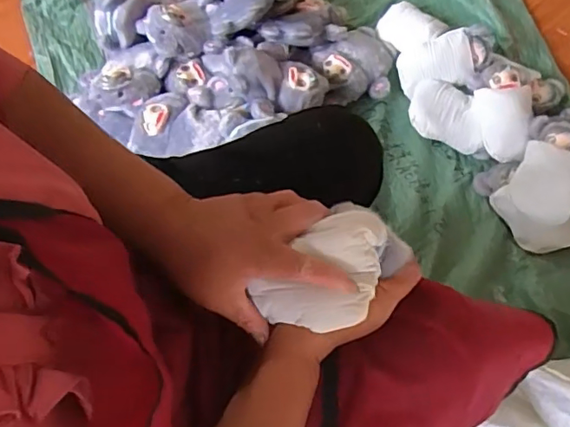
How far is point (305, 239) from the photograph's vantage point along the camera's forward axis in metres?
0.397

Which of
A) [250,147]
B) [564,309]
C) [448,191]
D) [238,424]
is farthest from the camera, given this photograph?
[448,191]

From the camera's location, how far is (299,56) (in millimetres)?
1026

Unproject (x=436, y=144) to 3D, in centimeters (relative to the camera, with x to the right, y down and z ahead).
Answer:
(28.9, -13.2, 99.2)

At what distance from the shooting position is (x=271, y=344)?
1.347ft

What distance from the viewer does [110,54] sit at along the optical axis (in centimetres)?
101.2

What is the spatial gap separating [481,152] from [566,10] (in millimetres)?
392

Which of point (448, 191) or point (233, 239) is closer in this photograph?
point (233, 239)

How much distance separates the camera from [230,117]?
35.03 inches

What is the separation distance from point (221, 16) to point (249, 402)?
0.762 m

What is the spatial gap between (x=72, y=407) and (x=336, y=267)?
200 mm

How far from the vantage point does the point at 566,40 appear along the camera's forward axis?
1057 mm

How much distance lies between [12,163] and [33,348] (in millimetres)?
122

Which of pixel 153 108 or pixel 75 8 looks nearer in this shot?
pixel 153 108

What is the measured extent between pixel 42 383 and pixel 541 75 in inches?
40.54

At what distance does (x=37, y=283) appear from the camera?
0.253m

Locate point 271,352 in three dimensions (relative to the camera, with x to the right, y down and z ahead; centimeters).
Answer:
(-1.0, 10.7, 40.9)

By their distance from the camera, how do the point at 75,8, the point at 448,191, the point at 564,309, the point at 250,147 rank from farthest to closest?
the point at 75,8 > the point at 448,191 > the point at 564,309 > the point at 250,147

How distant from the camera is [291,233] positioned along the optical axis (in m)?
0.399

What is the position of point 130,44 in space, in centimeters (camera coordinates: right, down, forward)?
(-28.8, -31.7, 100.4)

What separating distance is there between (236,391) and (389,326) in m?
0.135

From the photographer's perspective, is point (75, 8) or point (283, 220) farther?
point (75, 8)

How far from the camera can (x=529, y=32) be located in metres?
1.048
